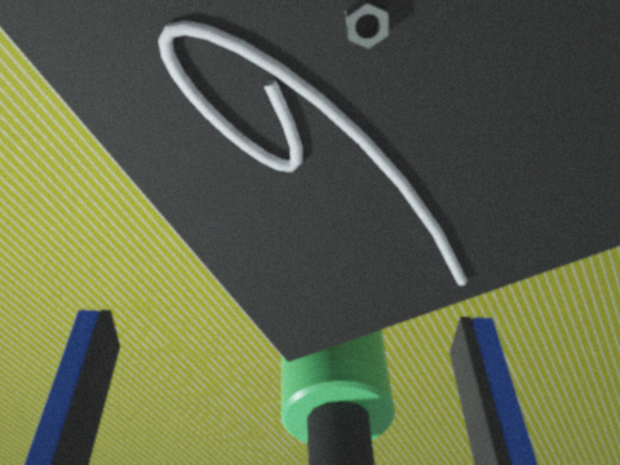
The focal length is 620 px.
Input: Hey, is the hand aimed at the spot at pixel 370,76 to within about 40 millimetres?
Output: No.
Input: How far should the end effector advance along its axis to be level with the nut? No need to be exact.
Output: Close to 216 millimetres.
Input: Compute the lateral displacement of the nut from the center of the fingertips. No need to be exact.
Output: It's 40 millimetres to the right.
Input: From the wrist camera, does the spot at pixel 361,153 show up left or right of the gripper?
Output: Confirmed: right.
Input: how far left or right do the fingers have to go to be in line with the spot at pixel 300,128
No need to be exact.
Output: Roughly 5 millimetres to the right for the spot at pixel 300,128.
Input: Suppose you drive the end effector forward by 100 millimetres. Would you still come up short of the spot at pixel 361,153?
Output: Yes.
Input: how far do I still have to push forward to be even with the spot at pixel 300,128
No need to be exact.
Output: 220 millimetres.
